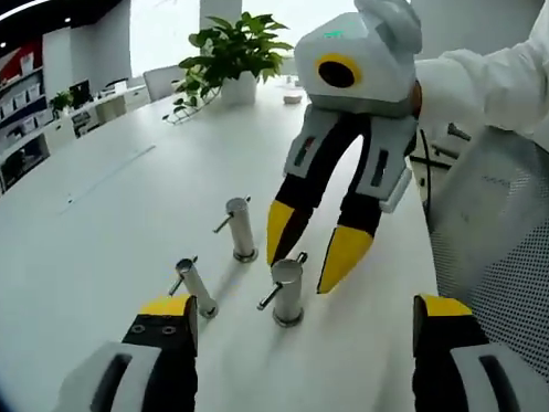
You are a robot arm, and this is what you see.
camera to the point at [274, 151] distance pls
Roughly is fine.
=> 443 mm
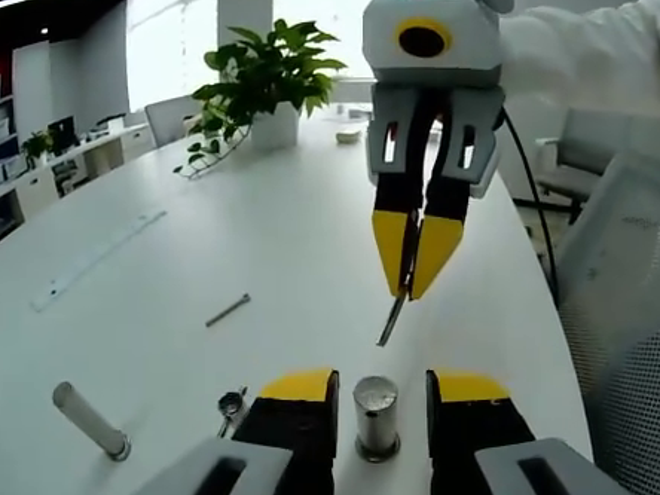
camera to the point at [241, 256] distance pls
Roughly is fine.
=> 360 mm
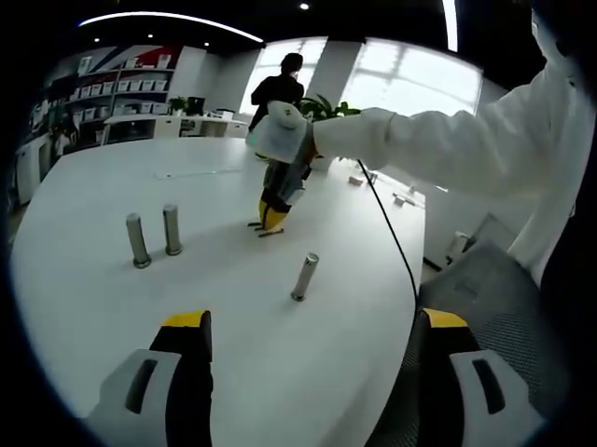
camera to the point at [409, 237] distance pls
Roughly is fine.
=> 539 mm
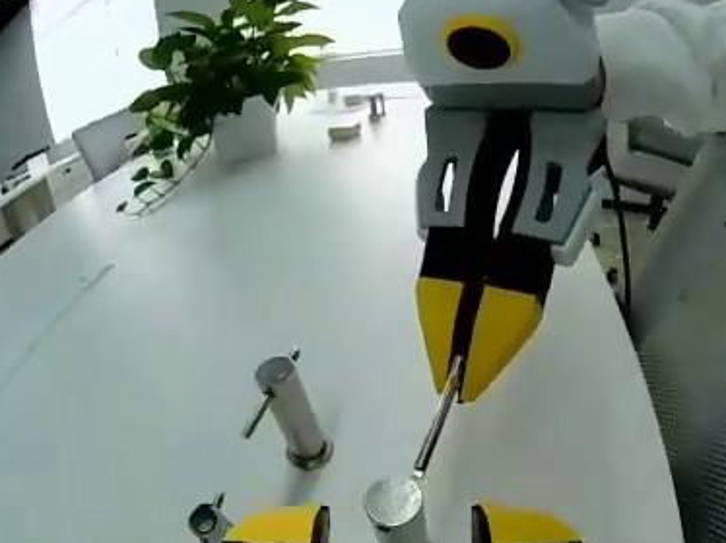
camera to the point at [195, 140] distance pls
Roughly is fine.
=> 676 mm
